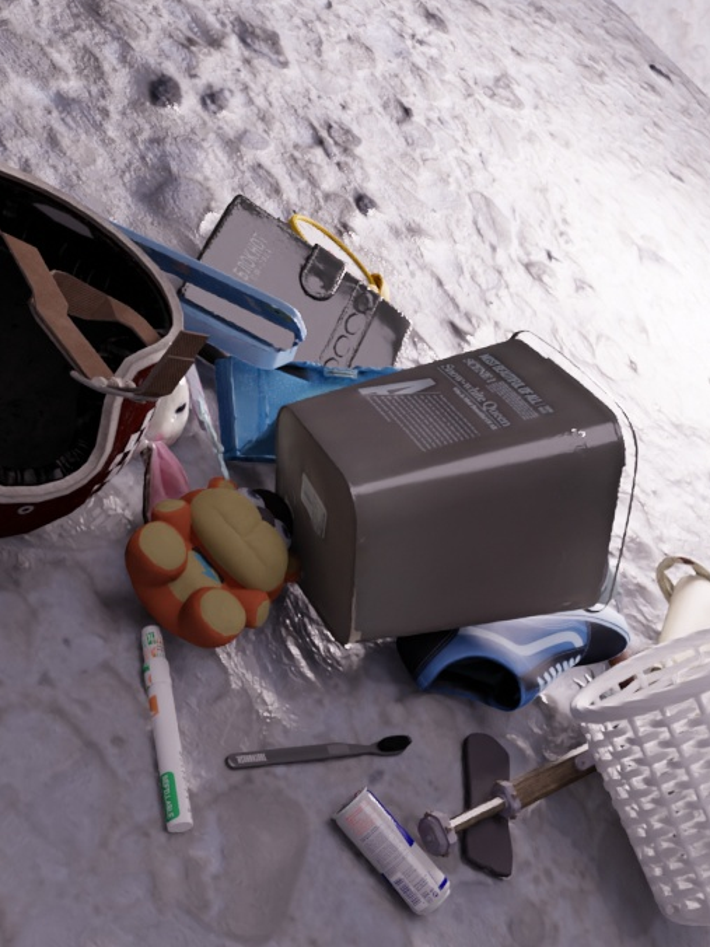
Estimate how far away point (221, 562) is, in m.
0.881
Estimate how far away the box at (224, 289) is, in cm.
106.6
